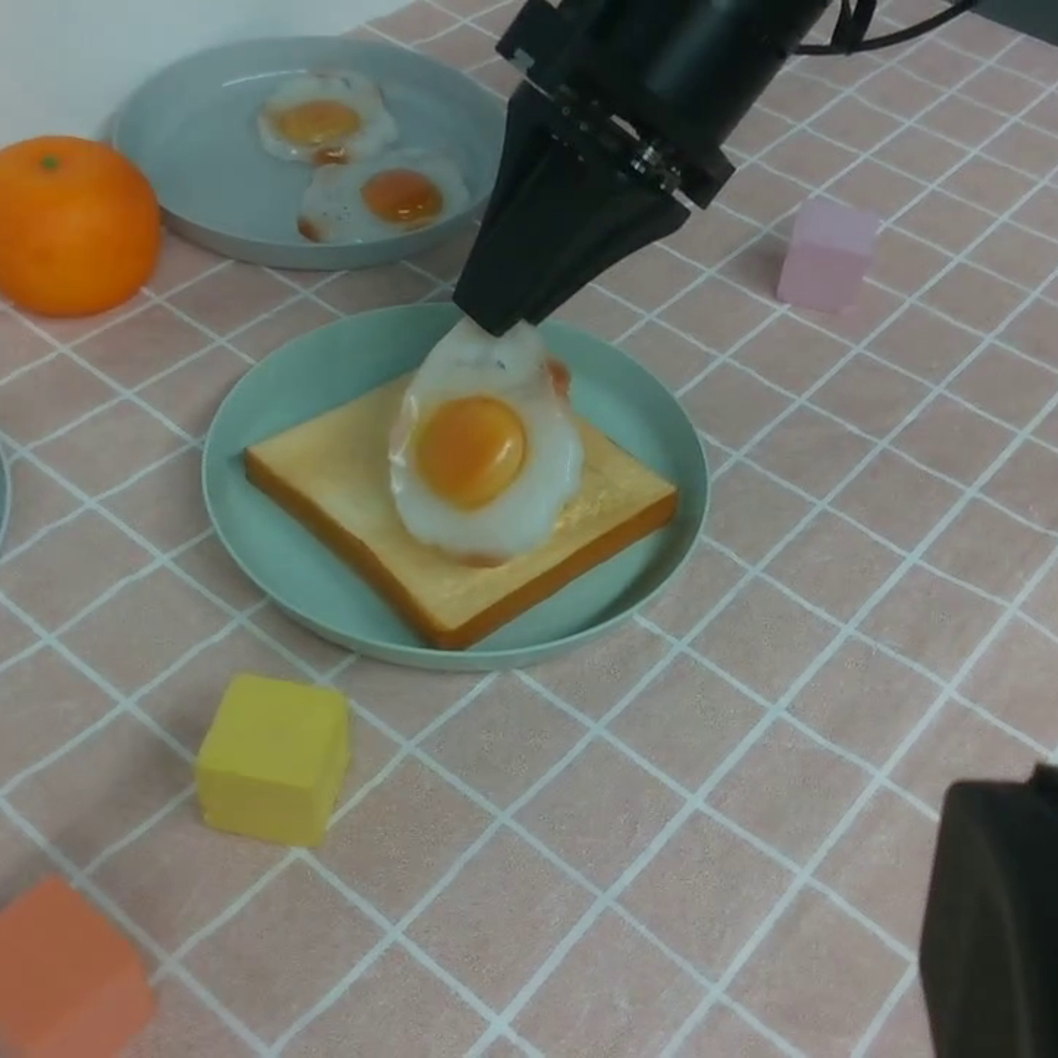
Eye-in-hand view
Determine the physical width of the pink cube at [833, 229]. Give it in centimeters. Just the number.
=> 4
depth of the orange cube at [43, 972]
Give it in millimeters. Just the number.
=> 343
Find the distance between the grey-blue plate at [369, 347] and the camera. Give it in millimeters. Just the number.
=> 581
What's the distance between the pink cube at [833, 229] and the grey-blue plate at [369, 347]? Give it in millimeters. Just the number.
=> 248
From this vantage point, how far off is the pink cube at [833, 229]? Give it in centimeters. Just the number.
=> 66
